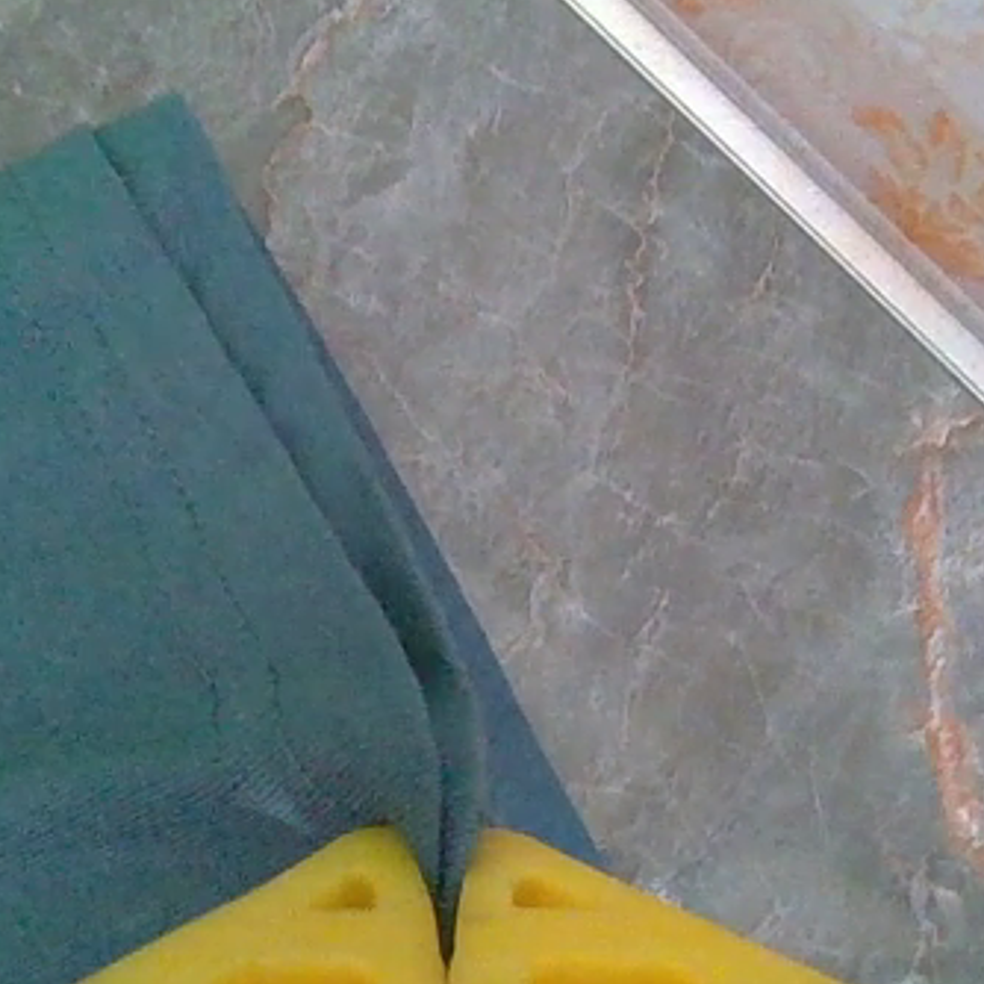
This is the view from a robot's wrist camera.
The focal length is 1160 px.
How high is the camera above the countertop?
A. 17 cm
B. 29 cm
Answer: A. 17 cm
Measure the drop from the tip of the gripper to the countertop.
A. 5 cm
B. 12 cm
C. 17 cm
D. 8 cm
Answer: D. 8 cm
